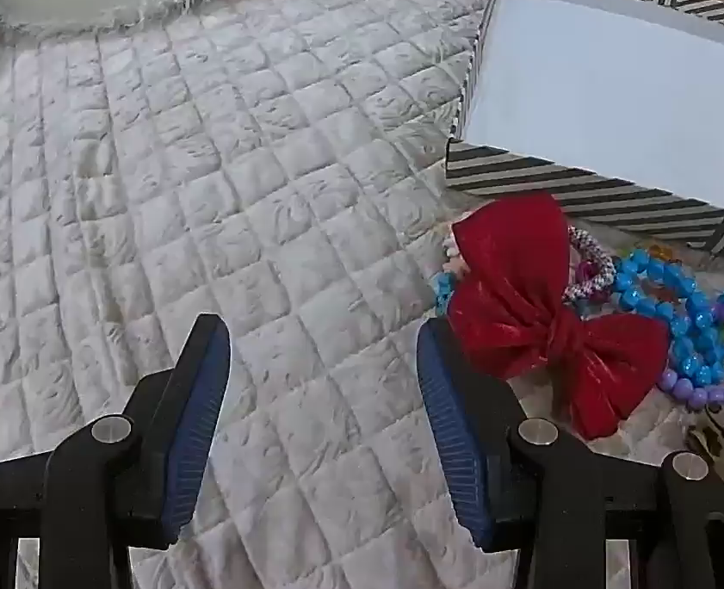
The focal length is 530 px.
The distance from the camera to the surface at <125, 259> is 261 millimeters.
Between the surface at <174, 461> and the surface at <344, 370>, the distance is 148 millimeters.
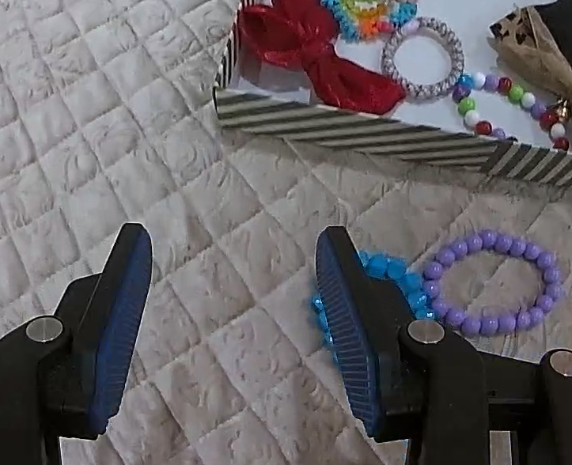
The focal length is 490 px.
The distance from the camera to the surface at <15, 259> is 227 millimeters.
Between the surface at <145, 171> and the surface at <417, 41>, the distance is 187 millimeters.
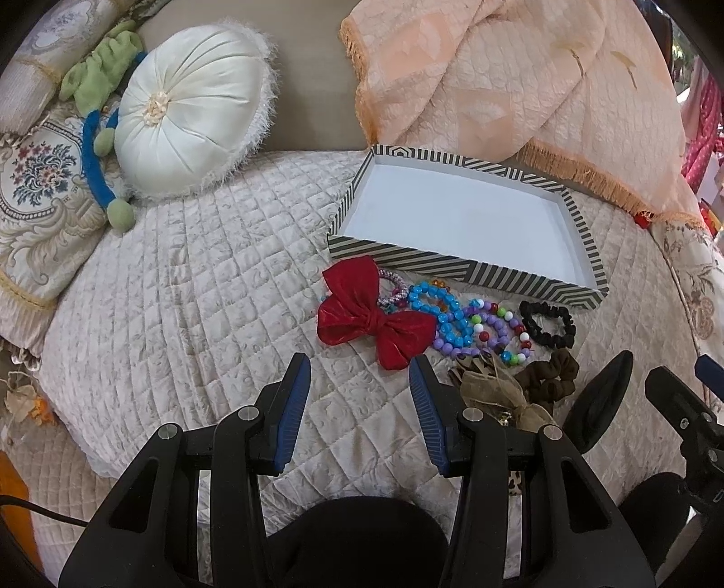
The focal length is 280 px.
The distance from the camera to the surface at <191, 277> is 302 millimeters.
Between the surface at <494, 397> and the surface at <349, 205>, the distance is 264 millimeters.
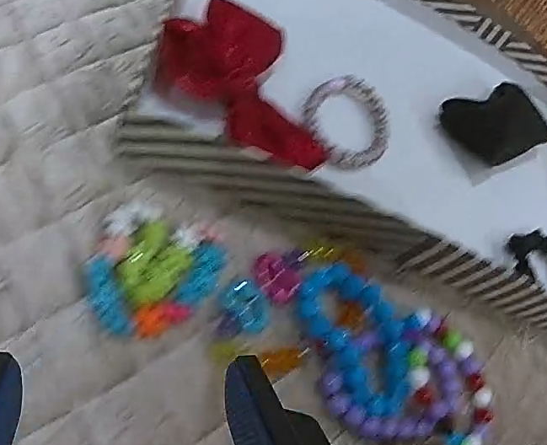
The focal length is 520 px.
The distance from the camera to the surface at <350, 45> is 330 millimeters.
Between the surface at <350, 45> and the surface at <261, 195>, the distance is 154 millimeters.
